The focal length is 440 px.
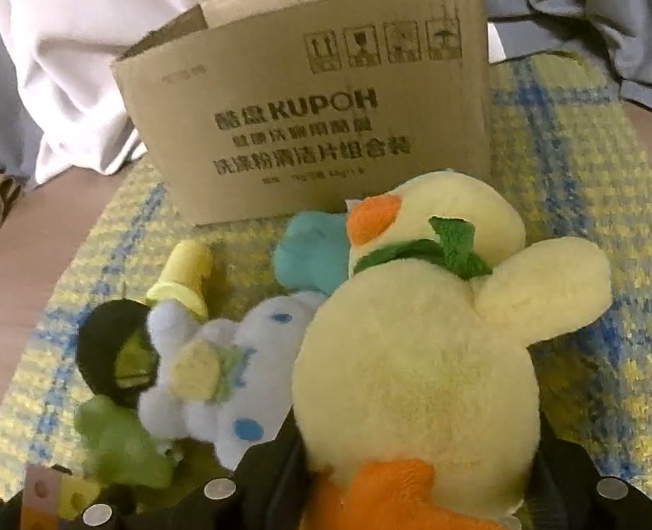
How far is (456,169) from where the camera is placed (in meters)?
0.238

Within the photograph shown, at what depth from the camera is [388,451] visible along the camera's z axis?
7.8 cm

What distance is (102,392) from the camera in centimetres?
19.2

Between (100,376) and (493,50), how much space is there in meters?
0.439

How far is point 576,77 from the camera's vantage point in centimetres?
34.8

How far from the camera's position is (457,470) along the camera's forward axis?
0.075 metres

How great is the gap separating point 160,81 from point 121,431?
0.607 feet

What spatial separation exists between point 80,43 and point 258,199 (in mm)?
302

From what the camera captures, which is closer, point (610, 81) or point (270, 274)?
point (270, 274)

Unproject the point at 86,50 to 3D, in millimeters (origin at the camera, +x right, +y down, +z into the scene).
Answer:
(-272, -230, 381)

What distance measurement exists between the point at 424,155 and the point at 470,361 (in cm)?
17.7

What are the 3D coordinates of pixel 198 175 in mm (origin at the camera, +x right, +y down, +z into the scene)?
(-86, -58, 276)

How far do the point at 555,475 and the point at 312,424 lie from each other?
5.2 centimetres

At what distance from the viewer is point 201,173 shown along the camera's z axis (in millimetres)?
273

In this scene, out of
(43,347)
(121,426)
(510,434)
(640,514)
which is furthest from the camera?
(43,347)

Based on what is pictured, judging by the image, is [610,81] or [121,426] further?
[610,81]

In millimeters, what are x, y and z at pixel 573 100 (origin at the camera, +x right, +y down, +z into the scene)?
(210, -151, 320)

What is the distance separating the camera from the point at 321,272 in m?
0.207

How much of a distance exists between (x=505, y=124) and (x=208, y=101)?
226mm

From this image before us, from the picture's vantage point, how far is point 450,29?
0.175 meters

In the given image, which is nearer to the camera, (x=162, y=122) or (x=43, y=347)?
(x=162, y=122)

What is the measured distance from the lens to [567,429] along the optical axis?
0.498ft

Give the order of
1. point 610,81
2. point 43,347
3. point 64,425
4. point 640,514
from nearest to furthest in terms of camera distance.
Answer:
1. point 640,514
2. point 64,425
3. point 43,347
4. point 610,81
